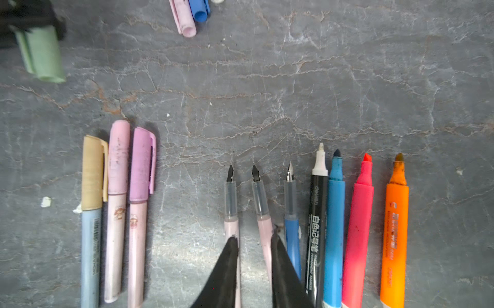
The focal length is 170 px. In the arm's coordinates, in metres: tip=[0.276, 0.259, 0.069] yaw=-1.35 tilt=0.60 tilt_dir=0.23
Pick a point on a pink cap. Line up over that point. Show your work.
Pink cap: at (118, 157)
Going straight down, the gripper lands at: (252, 220)
Gap right in the picture: about -0.111 m
Gap up in the picture: about 0.049 m
Picture right, in the arm's axes = (cos(yaw), sin(yaw)) = (cos(-1.35), sin(-1.35)) = (0.219, -0.976)
Picture up, in the arm's axes = (-sin(yaw), cos(yaw)) = (0.976, 0.219)
Move = gap right * picture right + gap up * picture up = -0.111 * (0.219, -0.976) + 0.049 * (0.976, 0.219) = (0.024, 0.119) m
New position = tip + move = (0.276, 0.259) + (0.024, 0.119) = (0.300, 0.378) m
Length of the move = sqrt(0.024^2 + 0.119^2) = 0.121 m
Already lined up (within 0.02 m)? 0.121 >= 0.02, so no
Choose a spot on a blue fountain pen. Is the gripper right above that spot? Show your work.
Blue fountain pen: at (291, 213)
Going straight down, the gripper lands at: (252, 220)
Gap right in the picture: about 0.033 m
Gap up in the picture: about 0.008 m
Picture right, in the arm's axes = (cos(yaw), sin(yaw)) = (cos(-1.35), sin(-1.35)) = (0.219, -0.976)
Picture up, in the arm's axes = (-sin(yaw), cos(yaw)) = (0.976, 0.219)
Move = gap right * picture right + gap up * picture up = 0.033 * (0.219, -0.976) + 0.008 * (0.976, 0.219) = (0.015, -0.030) m
New position = tip + move = (0.276, 0.259) + (0.015, -0.030) = (0.291, 0.229) m
Length of the move = sqrt(0.015^2 + (-0.030)^2) = 0.034 m
Lined up (within 0.02 m)? 0.034 >= 0.02, so no
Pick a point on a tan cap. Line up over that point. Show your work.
Tan cap: at (92, 173)
Going straight down, the gripper lands at: (252, 220)
Gap right in the picture: about -0.132 m
Gap up in the picture: about 0.037 m
Picture right, in the arm's axes = (cos(yaw), sin(yaw)) = (cos(-1.35), sin(-1.35)) = (0.219, -0.976)
Picture up, in the arm's axes = (-sin(yaw), cos(yaw)) = (0.976, 0.219)
Move = gap right * picture right + gap up * picture up = -0.132 * (0.219, -0.976) + 0.037 * (0.976, 0.219) = (0.007, 0.137) m
New position = tip + move = (0.276, 0.259) + (0.007, 0.137) = (0.283, 0.396) m
Length of the move = sqrt(0.007^2 + 0.137^2) = 0.137 m
Already lined up (within 0.02 m)? 0.137 >= 0.02, so no
